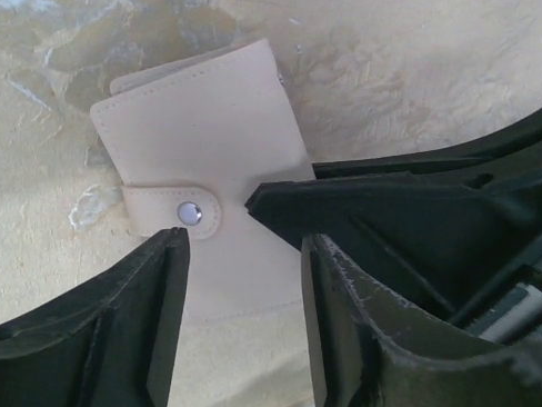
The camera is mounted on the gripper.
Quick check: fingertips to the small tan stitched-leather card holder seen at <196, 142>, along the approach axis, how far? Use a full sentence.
The forward offset of the small tan stitched-leather card holder seen at <196, 142> from the gripper's fingertips along the tool axis is 4.6 centimeters.
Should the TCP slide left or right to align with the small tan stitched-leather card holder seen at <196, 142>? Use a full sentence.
In the photo, the small tan stitched-leather card holder seen at <196, 142> is found to the left of the gripper.
